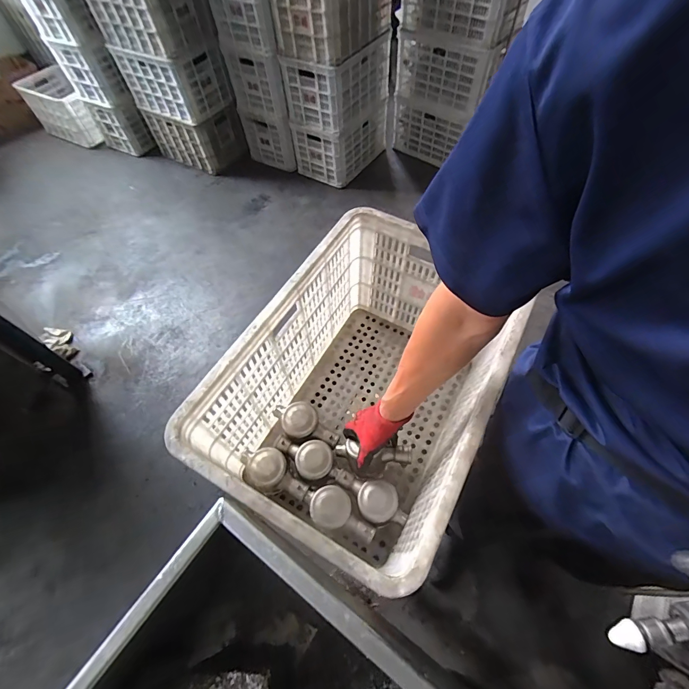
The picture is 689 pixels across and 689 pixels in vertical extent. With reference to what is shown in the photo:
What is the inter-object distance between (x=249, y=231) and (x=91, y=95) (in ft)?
3.195

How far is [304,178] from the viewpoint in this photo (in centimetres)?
226.5

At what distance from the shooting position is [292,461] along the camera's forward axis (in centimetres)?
72.5

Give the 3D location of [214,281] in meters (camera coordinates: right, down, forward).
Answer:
(-0.664, -0.323, 1.826)

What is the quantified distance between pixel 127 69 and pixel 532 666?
2.758m

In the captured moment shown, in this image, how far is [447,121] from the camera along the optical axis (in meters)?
2.197

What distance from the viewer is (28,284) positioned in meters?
1.773

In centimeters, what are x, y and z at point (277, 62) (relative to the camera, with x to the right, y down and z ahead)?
(-32.0, -135.4, 172.3)

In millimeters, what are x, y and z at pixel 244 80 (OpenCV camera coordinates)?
(-494, -1309, 1779)

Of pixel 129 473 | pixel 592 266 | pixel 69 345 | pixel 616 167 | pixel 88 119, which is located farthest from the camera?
pixel 88 119

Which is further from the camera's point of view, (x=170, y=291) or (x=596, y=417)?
(x=170, y=291)

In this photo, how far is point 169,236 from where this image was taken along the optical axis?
1.928 metres

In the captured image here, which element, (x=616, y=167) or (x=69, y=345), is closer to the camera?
(x=616, y=167)

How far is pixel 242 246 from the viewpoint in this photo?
1967 millimetres

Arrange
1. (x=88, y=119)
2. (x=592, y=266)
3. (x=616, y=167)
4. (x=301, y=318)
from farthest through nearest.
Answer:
(x=88, y=119) → (x=301, y=318) → (x=592, y=266) → (x=616, y=167)

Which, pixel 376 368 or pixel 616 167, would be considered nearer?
pixel 616 167

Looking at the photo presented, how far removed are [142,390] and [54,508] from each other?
1.630ft

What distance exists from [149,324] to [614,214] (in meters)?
1.839

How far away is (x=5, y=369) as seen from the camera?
53.94 inches

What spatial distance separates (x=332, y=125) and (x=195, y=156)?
812 millimetres

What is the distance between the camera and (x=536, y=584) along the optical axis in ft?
3.788

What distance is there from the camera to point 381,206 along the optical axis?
2289 millimetres

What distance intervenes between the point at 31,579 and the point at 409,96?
292.7 cm
